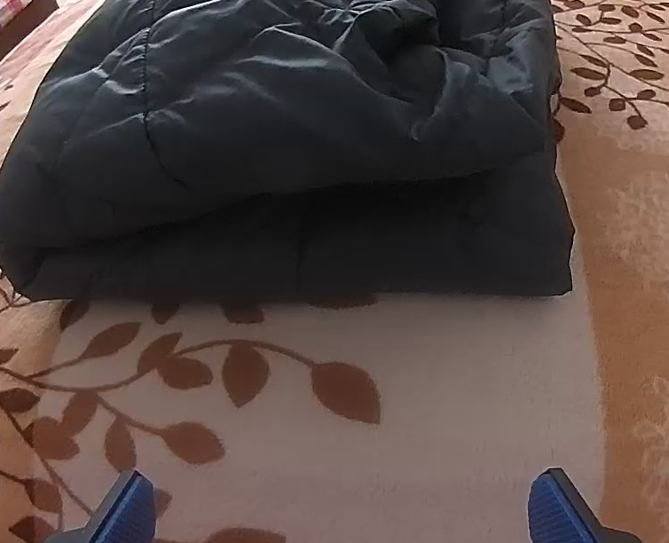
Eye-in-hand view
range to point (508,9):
10 inches
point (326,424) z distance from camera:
8 inches
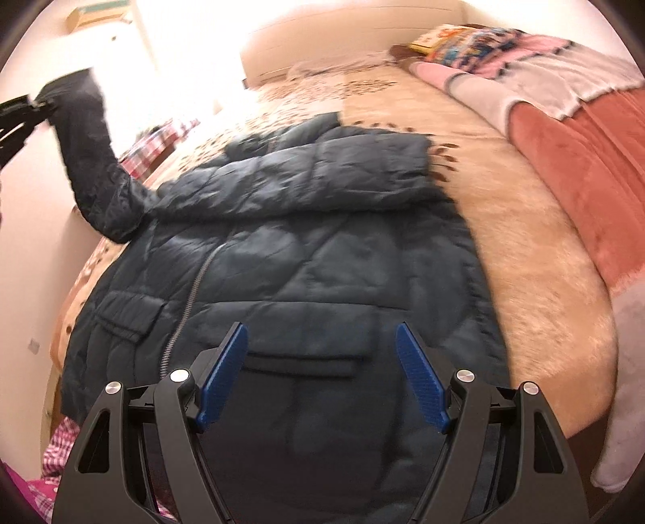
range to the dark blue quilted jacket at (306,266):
8 inches
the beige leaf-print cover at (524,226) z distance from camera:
8 inches
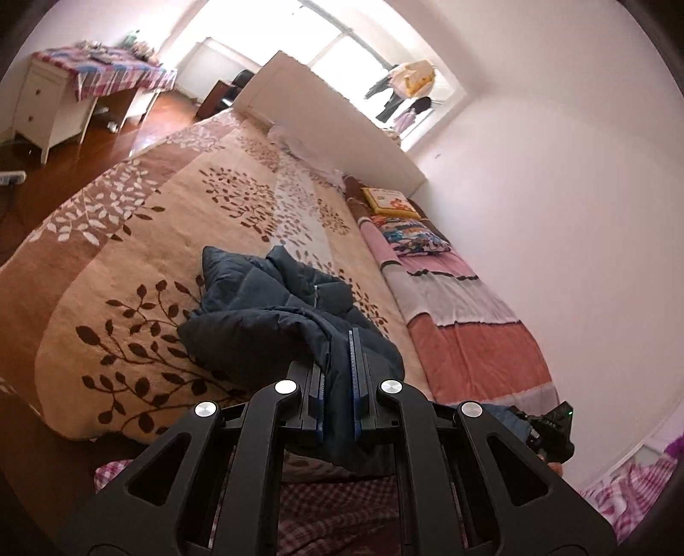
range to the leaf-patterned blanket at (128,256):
12 inches
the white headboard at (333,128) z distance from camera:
69 inches
